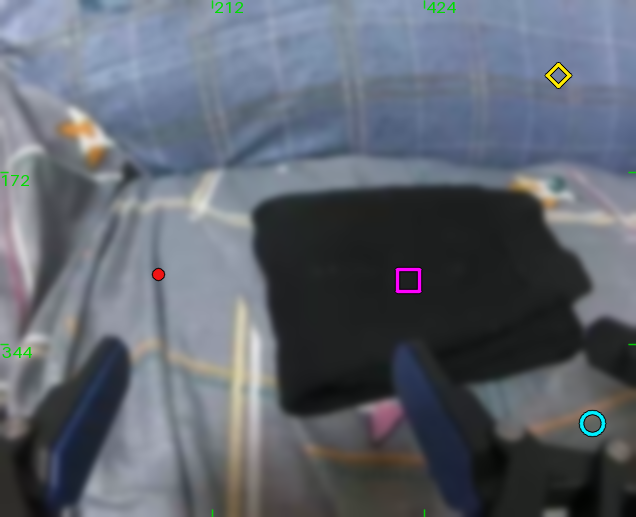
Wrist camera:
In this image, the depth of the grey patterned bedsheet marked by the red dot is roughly 12 in.
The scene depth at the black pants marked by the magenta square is 9 in.
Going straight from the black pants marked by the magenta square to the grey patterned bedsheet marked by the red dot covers 8 in.
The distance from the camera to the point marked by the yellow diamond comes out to 17 in.
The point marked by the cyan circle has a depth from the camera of 8 in.
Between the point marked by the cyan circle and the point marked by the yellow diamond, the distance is 17 in.
